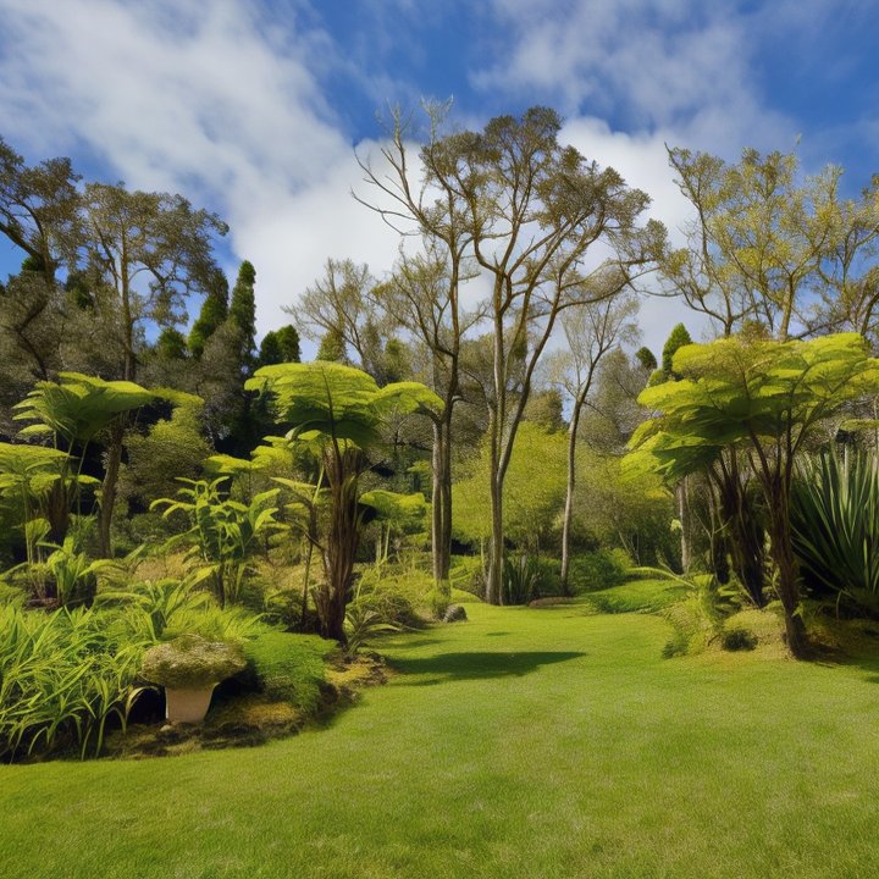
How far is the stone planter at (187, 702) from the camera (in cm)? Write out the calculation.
Endpoints: (164, 689), (214, 689)
Real size ≈ 32.2 cm
Apparent size = 214 − 164 = 50 px
Focal length ≈ 610 px
Depth = focal length × real size ÷ apparent size = 610 × 32.2 ÷ 50 = 392.8 cm
